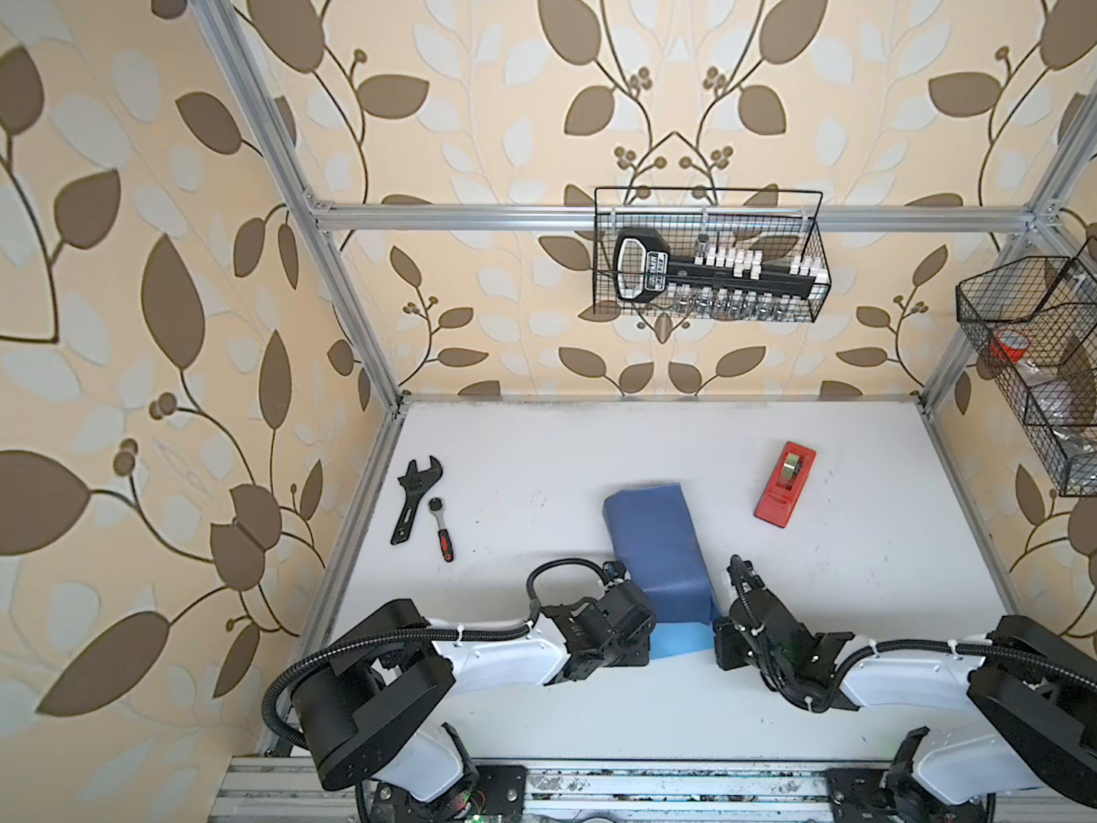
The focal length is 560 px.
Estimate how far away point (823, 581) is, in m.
0.959
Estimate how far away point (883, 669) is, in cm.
57.2
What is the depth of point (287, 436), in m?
0.903
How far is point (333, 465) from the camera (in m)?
1.033
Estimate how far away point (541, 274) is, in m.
1.019
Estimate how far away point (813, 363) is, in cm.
119.8
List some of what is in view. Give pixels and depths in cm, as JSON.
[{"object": "black socket set tool", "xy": [714, 282], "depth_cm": 86.8}, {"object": "black adjustable wrench", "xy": [414, 482], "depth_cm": 107.3}, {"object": "red white object in basket", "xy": [1006, 347], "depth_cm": 81.5}]
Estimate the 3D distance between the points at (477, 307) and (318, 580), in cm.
57.9
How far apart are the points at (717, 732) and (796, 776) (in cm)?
11.7
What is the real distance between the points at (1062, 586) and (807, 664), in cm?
52.3
